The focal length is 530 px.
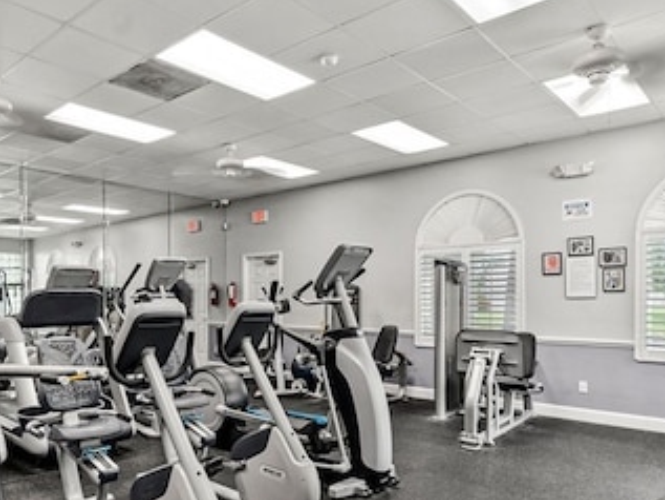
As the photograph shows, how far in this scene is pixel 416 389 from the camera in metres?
7.02

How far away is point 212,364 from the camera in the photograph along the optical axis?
14.6 ft

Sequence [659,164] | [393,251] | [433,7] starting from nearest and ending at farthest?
[433,7], [659,164], [393,251]

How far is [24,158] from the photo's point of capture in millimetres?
6426

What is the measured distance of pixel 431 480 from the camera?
3.92 metres

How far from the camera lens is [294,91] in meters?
4.75

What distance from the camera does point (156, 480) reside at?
2.15 metres

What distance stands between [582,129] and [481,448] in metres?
3.42

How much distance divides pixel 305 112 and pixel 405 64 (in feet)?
4.03

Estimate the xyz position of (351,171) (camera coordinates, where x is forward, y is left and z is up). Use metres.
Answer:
(7.50, -0.17, 1.02)

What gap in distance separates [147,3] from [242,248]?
5.99 metres

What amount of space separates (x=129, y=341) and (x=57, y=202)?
742cm

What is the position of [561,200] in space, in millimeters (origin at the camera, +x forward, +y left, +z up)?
(6294, -2391, 481)

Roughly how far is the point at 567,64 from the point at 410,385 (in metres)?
4.18

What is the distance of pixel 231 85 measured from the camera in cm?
453

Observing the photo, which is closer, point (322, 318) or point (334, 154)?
point (334, 154)

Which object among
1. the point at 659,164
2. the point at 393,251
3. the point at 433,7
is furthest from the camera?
the point at 393,251

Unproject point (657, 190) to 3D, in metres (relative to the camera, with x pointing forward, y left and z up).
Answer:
(5.79, -3.07, 0.52)

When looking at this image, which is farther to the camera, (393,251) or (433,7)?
(393,251)

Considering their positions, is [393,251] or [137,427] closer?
[137,427]

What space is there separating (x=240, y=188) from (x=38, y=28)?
16.9 feet

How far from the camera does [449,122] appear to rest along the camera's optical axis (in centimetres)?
572

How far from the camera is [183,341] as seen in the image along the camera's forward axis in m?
5.52
